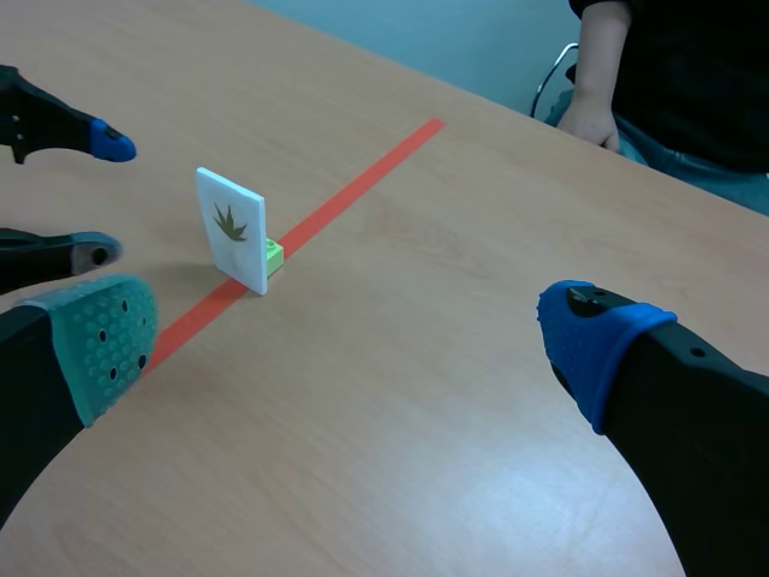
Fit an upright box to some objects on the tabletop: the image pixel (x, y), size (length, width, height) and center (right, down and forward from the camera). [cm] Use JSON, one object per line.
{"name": "white card", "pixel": [232, 214], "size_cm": [5.4, 1.2, 9.9], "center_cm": [-10.8, -3.4, 34.7]}

